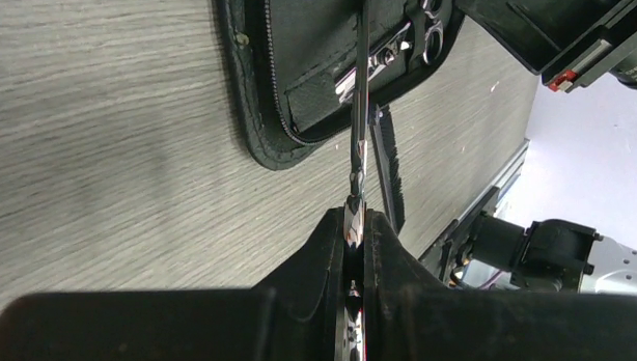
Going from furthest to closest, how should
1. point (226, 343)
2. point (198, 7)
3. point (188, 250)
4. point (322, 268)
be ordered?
point (188, 250) → point (198, 7) → point (322, 268) → point (226, 343)

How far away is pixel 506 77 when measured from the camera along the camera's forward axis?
0.52 m

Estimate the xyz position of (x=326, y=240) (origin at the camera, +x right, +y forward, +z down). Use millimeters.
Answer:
(2, 110, 14)

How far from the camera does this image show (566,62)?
11.24 inches

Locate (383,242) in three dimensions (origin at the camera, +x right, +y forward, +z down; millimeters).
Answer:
(16, 107, 15)

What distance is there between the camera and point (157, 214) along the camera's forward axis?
0.535ft

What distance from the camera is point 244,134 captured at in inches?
7.23

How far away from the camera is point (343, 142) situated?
25.1 cm

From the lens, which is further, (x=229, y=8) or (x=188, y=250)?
(x=188, y=250)

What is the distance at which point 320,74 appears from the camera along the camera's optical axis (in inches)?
8.09

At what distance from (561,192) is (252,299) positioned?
34.63 inches

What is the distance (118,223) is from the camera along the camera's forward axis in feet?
0.50

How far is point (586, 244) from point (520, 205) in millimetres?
363

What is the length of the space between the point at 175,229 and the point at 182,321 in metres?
0.14

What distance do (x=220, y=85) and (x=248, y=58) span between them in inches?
0.58

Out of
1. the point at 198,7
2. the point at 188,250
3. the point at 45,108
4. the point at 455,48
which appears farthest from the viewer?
the point at 455,48

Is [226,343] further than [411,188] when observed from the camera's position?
No

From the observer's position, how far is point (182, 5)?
0.466 feet

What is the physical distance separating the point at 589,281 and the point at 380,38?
1.326 ft

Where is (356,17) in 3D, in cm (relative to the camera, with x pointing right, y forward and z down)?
(1.8, 21.2, -7.9)

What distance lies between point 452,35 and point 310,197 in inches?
6.26

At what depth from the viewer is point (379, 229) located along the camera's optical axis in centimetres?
11.6

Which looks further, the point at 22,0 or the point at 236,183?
the point at 236,183
